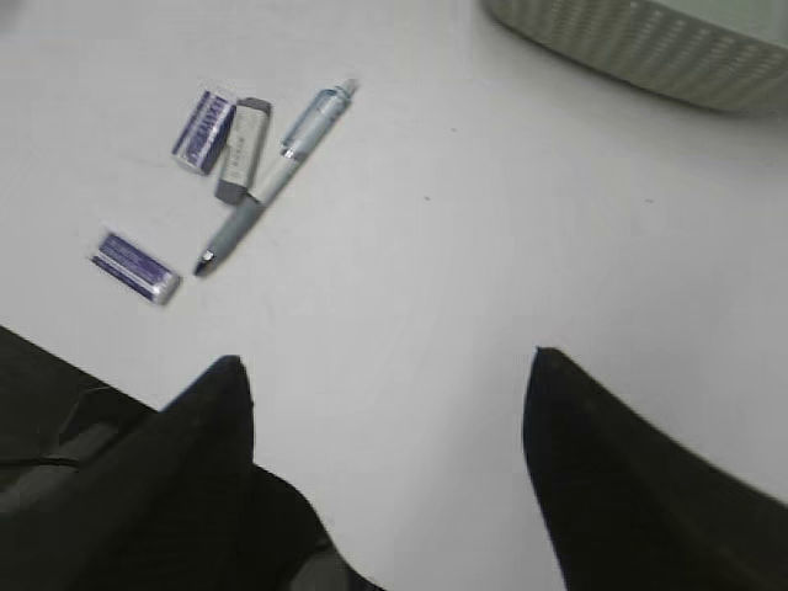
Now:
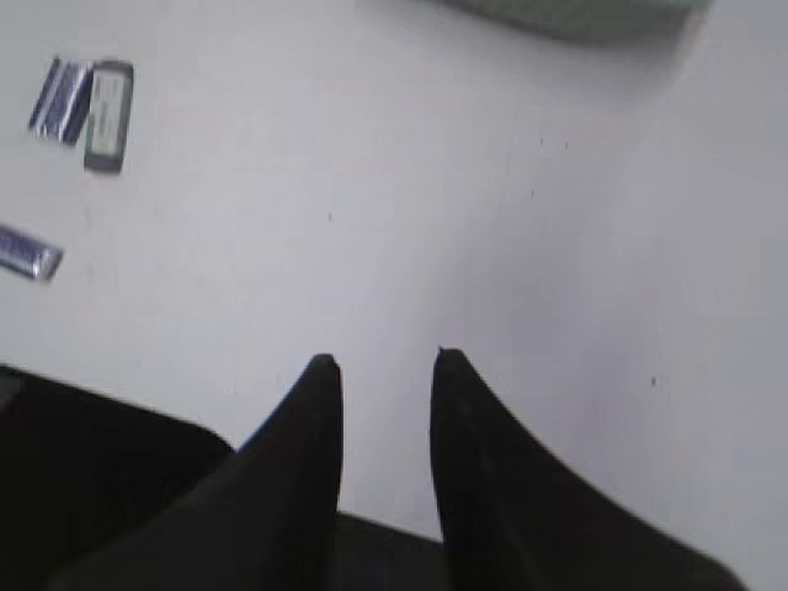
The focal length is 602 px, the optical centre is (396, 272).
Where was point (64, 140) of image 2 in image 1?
[201, 169]
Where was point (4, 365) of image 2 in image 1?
[111, 383]
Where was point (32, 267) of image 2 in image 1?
[153, 288]
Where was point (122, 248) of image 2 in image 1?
[239, 276]
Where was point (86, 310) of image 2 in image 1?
[196, 336]
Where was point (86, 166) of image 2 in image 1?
[218, 194]
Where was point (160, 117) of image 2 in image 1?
[292, 153]
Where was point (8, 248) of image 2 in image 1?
[132, 266]
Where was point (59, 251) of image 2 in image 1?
[180, 275]
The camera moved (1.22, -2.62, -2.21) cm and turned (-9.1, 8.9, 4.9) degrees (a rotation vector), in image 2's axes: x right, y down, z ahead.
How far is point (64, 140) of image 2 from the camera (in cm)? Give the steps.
Same point in image 1: (201, 169)
Lens distortion: small
Corrected for the turn = (201, 169) rotated by (9.1, -8.9, -4.9) degrees = (67, 80)
Shift in y = 80 − 140 = -60 px
Pixels from centre = 80 − 272 = -192 px
Depth = (focal length × move down − pixels from centre × move ahead) ÷ shift = (602 × (-2.62) − (-192) × (-2.21)) ÷ (-60) = (-1577.24 − 424.32) ÷ (-60) = -2001.56 ÷ (-60) = 33.4 cm
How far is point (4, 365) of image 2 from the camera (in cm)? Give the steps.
Same point in image 1: (111, 383)
Lens distortion: small
Corrected for the turn = (111, 383) rotated by (9.1, -8.9, -4.9) degrees = (2, 321)
Shift in y = 321 − 365 = -44 px
Pixels from centre = 321 − 272 = 49 px
Depth = (focal length × move down − pixels from centre × move ahead) ÷ shift = (602 × (-2.62) − 49 × (-2.21)) ÷ (-44) = (-1577.24 − (-108.29)) ÷ (-44) = -1468.95 ÷ (-44) = 33.4 cm
